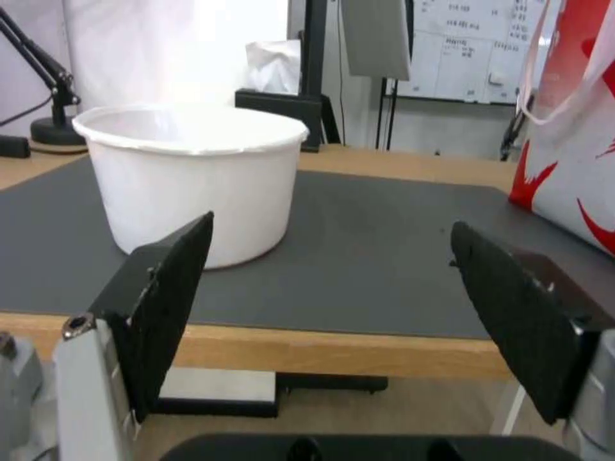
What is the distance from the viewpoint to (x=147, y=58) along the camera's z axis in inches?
31.52

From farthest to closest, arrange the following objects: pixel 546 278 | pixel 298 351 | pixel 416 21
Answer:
1. pixel 416 21
2. pixel 298 351
3. pixel 546 278

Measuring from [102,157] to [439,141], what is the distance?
326.3cm

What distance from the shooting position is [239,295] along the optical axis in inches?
11.13

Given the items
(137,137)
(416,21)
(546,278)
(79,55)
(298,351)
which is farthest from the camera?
(416,21)

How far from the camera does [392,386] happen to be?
1.270 meters

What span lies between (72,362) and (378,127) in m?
3.044

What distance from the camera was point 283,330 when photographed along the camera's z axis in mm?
256

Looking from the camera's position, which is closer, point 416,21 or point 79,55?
point 79,55

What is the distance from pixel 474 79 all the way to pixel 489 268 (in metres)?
3.209

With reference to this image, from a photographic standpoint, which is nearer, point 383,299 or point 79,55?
point 383,299

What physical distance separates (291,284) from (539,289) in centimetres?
23.5

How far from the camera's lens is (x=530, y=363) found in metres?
0.087

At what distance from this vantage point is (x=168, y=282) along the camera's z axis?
0.097 m

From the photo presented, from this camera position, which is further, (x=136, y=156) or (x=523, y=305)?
(x=136, y=156)

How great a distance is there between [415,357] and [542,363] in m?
0.185

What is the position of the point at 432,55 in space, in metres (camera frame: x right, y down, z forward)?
(1.099, -1.160, 2.721)

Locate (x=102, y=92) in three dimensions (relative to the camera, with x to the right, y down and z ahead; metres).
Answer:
(-0.544, -0.277, 0.820)

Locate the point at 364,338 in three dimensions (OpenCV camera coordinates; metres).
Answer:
(0.047, 0.066, 0.257)

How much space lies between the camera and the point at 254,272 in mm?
314

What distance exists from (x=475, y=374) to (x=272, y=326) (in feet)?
0.585

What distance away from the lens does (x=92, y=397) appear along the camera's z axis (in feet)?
0.206

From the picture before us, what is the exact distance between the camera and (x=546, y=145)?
1.439 feet
